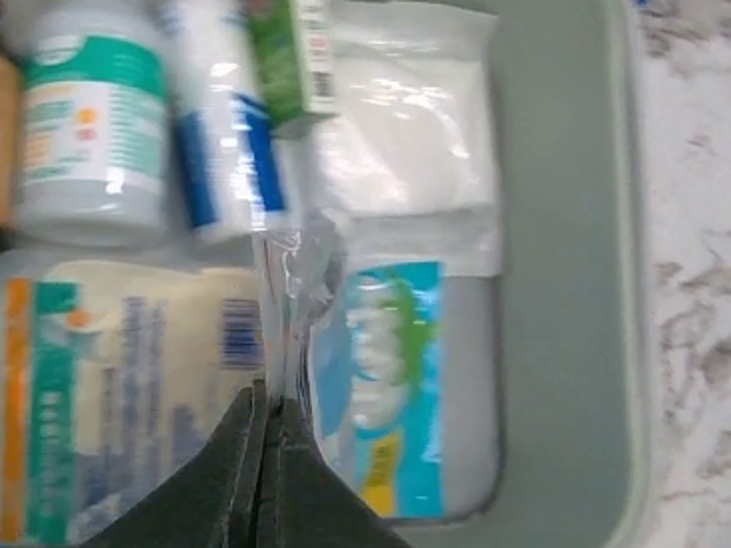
(1) distance from camera to the point at column 529, row 173? Report lengths in cm. Number only.
Solution: 31.1
(2) I'd like the distance from the camera to the point at column 559, row 175. Report lengths in cm. Number only.
Solution: 29.6
(3) Going by depth from the camera, is the point at column 602, row 163 the nearer one relative to the point at column 38, row 415?
Solution: Nope.
(4) I want to know how far the point at column 559, row 175 is from the point at column 122, row 495. Report lengths in cm. Number only.
Solution: 19.1
(5) please estimate depth for the point at column 122, row 495
Report lengths in cm. Number only.
Solution: 23.5
(6) distance from camera to the point at column 563, row 372? Report lengths in cm. Number only.
Solution: 28.7
(7) The point at column 269, row 445 is how far from the camera? Report lengths in cm. Number only.
Solution: 11.1
